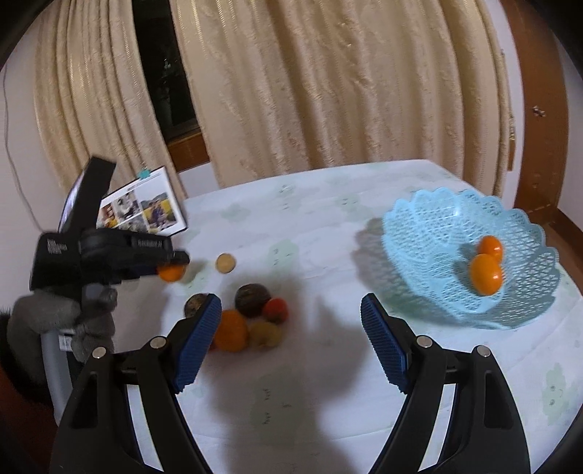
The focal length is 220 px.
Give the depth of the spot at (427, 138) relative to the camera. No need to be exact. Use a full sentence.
Seen from the camera, the spot at (427, 138) lies at a depth of 61 cm.

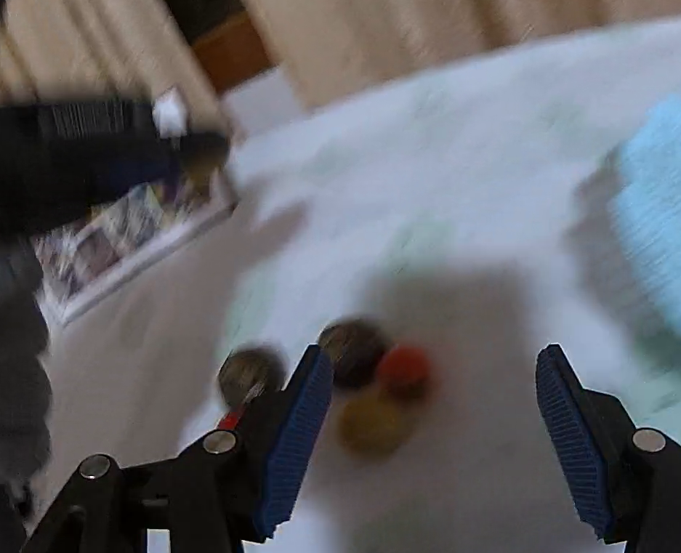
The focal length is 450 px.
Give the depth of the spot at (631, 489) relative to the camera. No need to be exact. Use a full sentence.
Seen from the camera, the spot at (631, 489) lies at a depth of 6 cm.

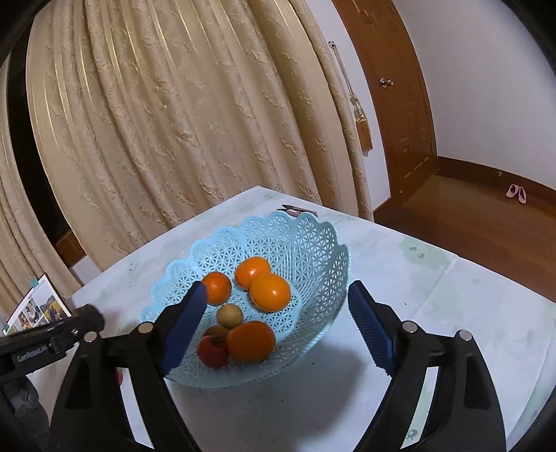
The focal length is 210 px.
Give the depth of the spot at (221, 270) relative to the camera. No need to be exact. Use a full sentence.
Seen from the camera, the spot at (221, 270) lies at a depth of 27 cm.

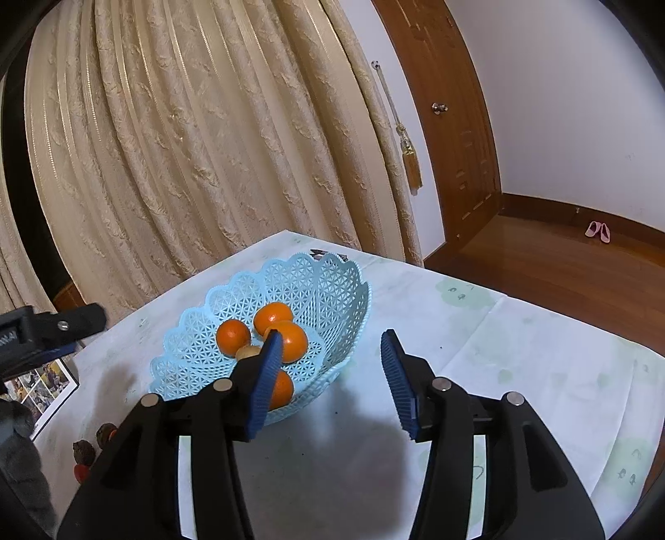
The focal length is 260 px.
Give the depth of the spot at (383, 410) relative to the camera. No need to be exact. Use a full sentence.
Seen from the camera, the spot at (383, 410) lies at a depth of 15 cm.

